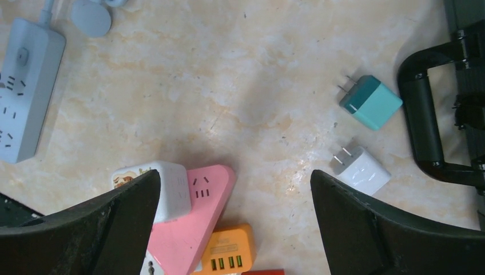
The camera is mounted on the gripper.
- In a per-half count of items, which half's total, left or right, does the socket at (x=36, y=46) not add to?
- right
- If a box is put right beside the plug at (x=371, y=102) on its left-hand side in the picture, is it horizontally closer to the socket at (x=36, y=46) than the plug at (x=371, y=102) is?
- yes
- Suppose the image is a map with north at the top. Is the plug at (x=371, y=102) north of the socket at (x=36, y=46)?
- no
